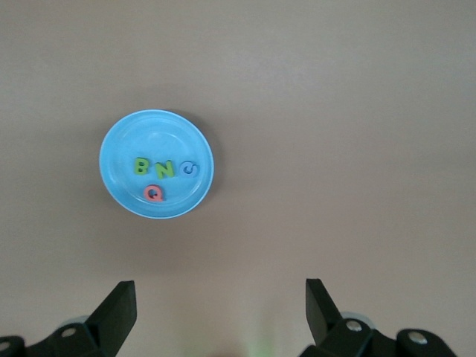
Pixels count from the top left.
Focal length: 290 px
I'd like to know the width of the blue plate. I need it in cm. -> Approximately 19.9 centimetres
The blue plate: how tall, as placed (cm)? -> Approximately 2.2 centimetres
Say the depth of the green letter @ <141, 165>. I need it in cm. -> Approximately 52.2 centimetres
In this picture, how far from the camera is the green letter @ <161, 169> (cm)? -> Approximately 52.1 centimetres
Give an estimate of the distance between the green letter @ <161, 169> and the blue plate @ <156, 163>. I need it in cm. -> Approximately 1.3 centimetres
